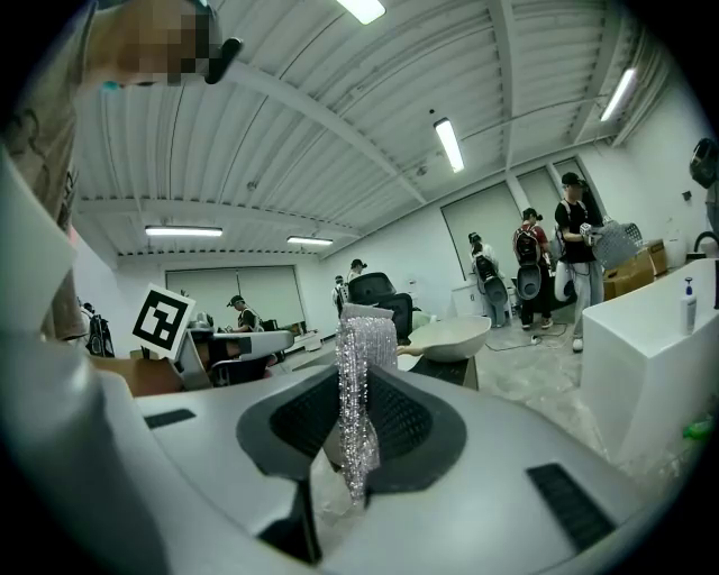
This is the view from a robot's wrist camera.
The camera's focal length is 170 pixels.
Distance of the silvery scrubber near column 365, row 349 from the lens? Around 0.10m
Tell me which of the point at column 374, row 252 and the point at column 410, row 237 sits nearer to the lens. The point at column 410, row 237
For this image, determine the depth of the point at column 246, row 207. Around 2.33m
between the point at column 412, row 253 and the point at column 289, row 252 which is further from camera The point at column 289, row 252
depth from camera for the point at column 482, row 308 Around 2.69m
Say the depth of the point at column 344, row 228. Around 4.14m
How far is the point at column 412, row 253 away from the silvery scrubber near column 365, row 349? Around 4.16m
